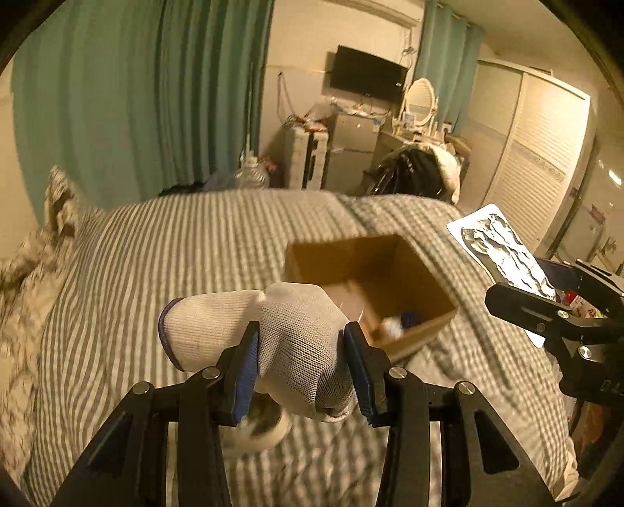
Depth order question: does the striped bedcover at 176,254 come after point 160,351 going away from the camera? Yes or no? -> Yes
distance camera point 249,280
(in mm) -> Roughly 429 millimetres
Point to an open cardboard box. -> 374,257
